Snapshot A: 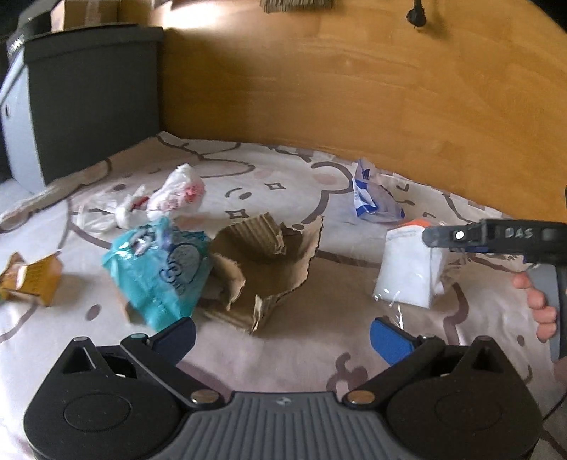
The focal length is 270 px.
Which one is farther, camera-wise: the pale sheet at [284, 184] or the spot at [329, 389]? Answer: pale sheet at [284, 184]
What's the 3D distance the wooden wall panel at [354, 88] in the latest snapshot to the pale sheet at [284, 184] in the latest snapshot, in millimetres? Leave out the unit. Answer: 232
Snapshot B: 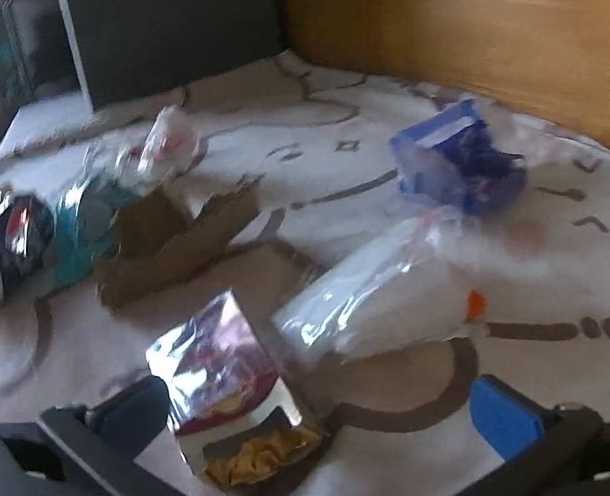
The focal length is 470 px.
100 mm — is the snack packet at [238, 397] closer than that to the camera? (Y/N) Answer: N
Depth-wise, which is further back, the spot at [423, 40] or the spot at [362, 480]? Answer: spot at [423, 40]
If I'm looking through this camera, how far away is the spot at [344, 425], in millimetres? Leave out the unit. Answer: 194
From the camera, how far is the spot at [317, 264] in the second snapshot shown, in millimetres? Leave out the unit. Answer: 301
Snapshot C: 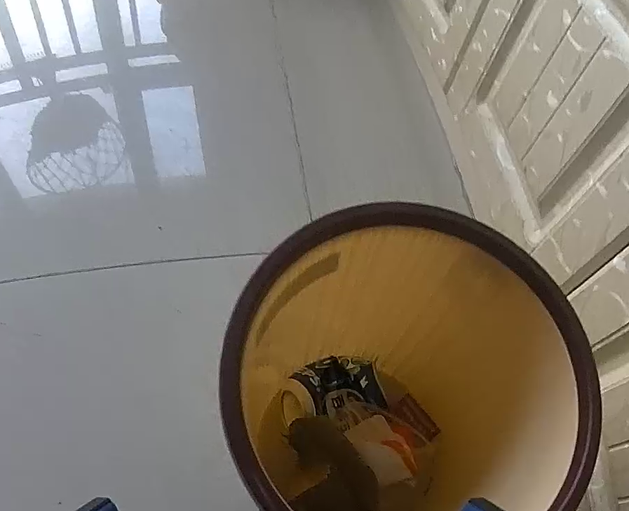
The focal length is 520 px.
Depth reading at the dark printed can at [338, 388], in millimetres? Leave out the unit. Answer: 515
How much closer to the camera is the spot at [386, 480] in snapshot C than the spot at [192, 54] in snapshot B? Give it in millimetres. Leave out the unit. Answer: 291
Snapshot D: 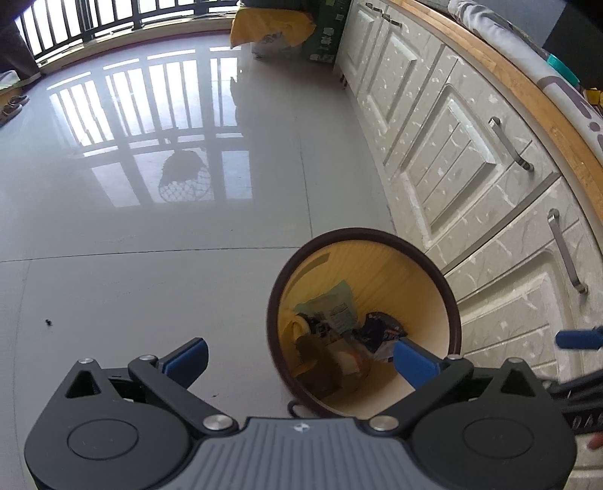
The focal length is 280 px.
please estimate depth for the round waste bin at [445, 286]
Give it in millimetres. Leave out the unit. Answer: 347
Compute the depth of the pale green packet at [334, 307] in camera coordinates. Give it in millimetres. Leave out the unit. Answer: 476
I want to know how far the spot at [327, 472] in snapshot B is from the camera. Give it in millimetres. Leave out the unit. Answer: 175
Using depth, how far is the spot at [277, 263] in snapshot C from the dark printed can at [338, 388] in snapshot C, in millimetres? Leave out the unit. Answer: 238
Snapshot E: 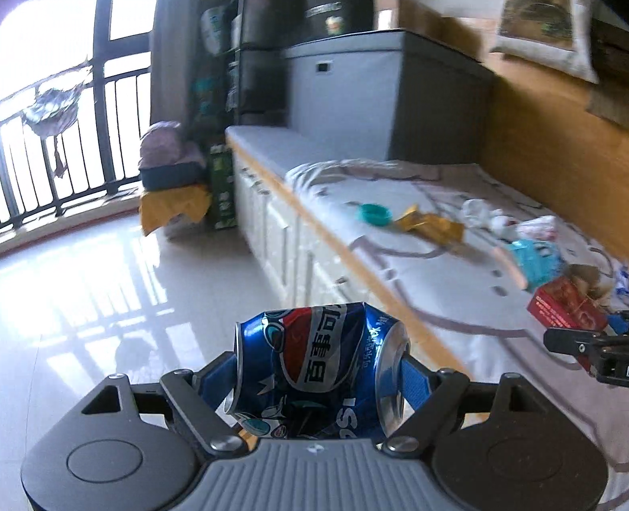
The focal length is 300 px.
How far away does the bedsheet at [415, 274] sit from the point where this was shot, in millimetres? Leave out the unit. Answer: 342
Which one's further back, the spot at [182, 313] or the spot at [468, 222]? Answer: spot at [182, 313]
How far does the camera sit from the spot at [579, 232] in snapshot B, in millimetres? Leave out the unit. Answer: 279
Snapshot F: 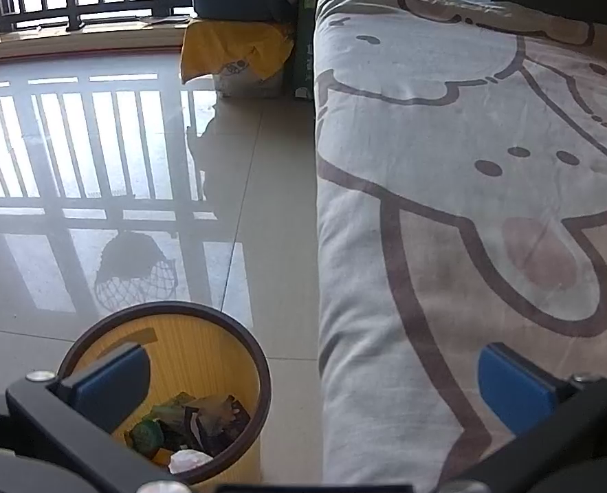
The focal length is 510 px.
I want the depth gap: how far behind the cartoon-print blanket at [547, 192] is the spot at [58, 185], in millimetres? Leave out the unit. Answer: 968
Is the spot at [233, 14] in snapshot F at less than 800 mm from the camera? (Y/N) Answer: N
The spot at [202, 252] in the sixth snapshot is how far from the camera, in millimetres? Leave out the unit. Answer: 1105
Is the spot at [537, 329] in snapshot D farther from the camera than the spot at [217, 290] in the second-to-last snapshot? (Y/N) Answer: N
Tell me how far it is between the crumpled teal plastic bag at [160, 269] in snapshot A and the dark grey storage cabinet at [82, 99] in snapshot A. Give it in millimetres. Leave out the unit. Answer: 503
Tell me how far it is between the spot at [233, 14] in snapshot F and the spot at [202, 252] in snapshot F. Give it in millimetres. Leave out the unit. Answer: 808
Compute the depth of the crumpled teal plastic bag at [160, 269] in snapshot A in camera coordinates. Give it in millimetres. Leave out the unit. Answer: 191
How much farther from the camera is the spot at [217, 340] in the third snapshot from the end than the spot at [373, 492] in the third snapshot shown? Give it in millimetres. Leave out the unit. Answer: 102
